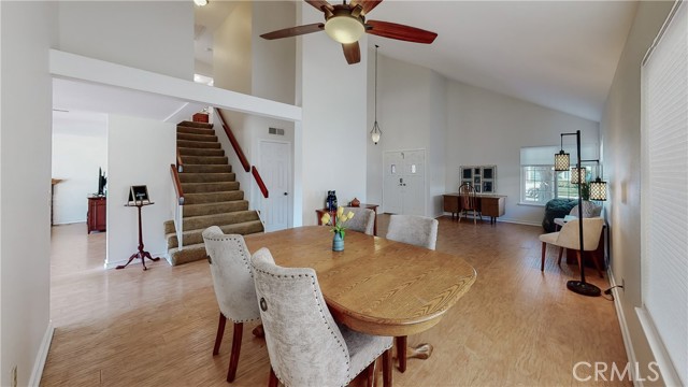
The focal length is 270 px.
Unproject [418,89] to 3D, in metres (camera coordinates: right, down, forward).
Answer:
(2.11, -2.93, 7.66)

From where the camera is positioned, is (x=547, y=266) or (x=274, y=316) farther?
(x=547, y=266)

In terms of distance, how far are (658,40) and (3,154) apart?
10.2 ft

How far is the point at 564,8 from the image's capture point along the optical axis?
2045 millimetres

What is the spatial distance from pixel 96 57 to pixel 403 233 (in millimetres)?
3549

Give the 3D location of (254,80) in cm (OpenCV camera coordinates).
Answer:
(-181, -228, 547)

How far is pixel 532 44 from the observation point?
2.92 metres

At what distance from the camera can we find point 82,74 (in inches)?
96.8

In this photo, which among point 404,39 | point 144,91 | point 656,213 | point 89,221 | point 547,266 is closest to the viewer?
point 656,213

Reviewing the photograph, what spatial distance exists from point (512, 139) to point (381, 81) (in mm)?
4144

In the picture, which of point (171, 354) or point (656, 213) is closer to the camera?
point (656, 213)

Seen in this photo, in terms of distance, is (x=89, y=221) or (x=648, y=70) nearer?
(x=648, y=70)

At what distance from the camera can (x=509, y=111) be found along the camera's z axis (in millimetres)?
7172

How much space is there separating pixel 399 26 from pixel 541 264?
367cm

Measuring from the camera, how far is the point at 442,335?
2.18m

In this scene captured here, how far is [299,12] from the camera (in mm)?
4199

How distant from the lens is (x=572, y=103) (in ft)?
16.4

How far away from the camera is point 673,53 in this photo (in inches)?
47.8

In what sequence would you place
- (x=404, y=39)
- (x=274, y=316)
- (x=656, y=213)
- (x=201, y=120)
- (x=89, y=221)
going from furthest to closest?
(x=201, y=120) → (x=89, y=221) → (x=404, y=39) → (x=656, y=213) → (x=274, y=316)

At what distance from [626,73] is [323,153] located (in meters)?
3.49

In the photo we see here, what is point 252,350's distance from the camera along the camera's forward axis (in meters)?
2.01

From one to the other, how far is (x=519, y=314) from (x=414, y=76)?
6.88 meters

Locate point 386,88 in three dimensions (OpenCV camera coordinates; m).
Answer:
(1.33, -3.28, 8.51)
